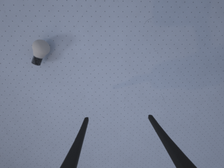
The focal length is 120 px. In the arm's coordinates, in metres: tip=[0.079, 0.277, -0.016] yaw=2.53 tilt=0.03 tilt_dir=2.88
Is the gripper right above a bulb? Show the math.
Bulb: at (39, 51)
Spot straight below the gripper: (113, 92)
Offset right in the picture ≈ -0.099 m
Offset up in the picture ≈ 0.070 m
Picture right, in the arm's axes = (cos(yaw), sin(yaw)) = (cos(2.53), sin(2.53)) = (-0.819, 0.574)
Picture up, in the arm's axes = (-sin(yaw), cos(yaw)) = (-0.574, -0.819)
Move = offset right · picture right + offset up · picture up = -0.099 · (-0.819, 0.574) + 0.070 · (-0.574, -0.819) = (0.041, -0.114) m
Goal = tip + move = (0.079, 0.277) + (0.041, -0.114) = (0.120, 0.163) m
Length of the move = √(0.041² + (-0.114)²) = 0.121 m
Lined up (within 0.02 m)? 0.121 ≥ 0.02, so no
